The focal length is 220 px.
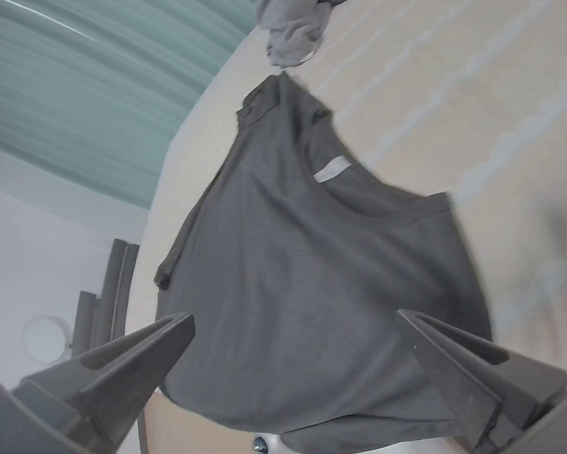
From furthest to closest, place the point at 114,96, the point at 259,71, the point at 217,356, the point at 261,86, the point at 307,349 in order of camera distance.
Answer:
1. the point at 114,96
2. the point at 259,71
3. the point at 261,86
4. the point at 217,356
5. the point at 307,349

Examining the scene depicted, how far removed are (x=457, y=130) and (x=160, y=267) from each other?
609 millimetres

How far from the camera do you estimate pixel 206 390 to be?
0.27 meters

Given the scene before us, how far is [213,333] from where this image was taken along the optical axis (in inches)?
11.21

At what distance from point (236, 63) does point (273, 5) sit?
561 millimetres

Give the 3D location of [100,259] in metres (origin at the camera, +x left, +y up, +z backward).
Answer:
(1.977, -0.388, -1.969)

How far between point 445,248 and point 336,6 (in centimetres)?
50.6

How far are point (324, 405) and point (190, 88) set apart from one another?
1.86 meters

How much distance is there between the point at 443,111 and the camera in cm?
13.5

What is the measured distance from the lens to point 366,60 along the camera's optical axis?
0.21 metres

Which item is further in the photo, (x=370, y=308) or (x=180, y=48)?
(x=180, y=48)

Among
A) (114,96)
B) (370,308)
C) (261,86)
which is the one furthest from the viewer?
(114,96)

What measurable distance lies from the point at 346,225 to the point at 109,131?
223.7cm

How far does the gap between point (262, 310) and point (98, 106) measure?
2115 millimetres

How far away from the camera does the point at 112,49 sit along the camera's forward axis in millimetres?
980

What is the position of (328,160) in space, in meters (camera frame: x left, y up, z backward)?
(-0.046, 0.068, -0.215)

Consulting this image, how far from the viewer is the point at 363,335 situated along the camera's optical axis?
143 mm

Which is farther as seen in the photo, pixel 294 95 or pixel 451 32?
pixel 294 95

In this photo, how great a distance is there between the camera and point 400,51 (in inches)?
6.98

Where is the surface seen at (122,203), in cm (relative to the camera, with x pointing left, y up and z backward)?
(193.3, 24.3, -227.9)

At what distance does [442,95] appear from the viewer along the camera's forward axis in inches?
5.36

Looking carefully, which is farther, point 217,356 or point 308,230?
point 217,356

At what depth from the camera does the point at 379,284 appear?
5.70 inches
